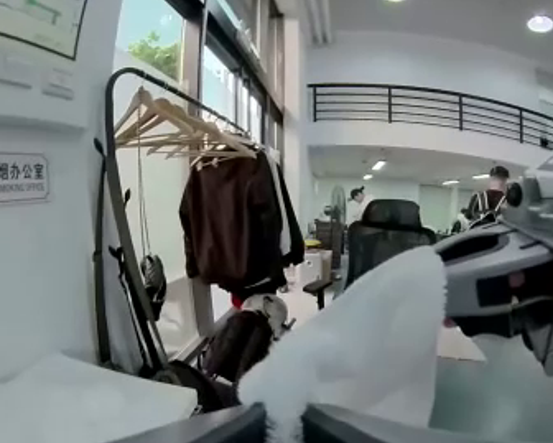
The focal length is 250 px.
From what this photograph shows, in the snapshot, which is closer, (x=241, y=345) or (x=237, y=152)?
(x=237, y=152)

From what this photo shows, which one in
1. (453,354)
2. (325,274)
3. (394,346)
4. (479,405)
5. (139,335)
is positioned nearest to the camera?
(394,346)

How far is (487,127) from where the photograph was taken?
14.106 ft

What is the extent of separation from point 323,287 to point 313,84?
511.7cm

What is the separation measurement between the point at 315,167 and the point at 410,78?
9.220 feet

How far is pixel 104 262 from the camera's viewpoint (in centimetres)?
60.0

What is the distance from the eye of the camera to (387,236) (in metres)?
1.39

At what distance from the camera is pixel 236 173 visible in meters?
1.24

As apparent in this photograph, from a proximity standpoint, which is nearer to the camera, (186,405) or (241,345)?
(186,405)

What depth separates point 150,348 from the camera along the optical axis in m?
0.64

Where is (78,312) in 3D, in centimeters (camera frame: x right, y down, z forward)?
(-53.2, 21.2, 52.4)

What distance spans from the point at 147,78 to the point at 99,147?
320mm

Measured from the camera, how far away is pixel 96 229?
0.59 metres

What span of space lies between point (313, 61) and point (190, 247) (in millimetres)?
5439

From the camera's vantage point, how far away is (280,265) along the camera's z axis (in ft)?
3.96

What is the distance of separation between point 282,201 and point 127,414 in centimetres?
110.3

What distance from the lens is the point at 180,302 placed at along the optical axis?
5.351ft

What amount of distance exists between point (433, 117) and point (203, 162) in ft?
17.21

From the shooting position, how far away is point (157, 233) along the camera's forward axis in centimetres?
127.8

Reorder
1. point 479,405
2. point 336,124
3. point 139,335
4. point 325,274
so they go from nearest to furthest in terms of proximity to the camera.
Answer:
point 139,335 → point 479,405 → point 325,274 → point 336,124

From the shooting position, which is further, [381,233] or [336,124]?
[336,124]

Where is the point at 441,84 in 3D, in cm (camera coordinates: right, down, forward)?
(336.9, -302.6, 456.9)

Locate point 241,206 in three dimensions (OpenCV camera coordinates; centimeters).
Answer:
(-17.0, -7.4, 121.0)
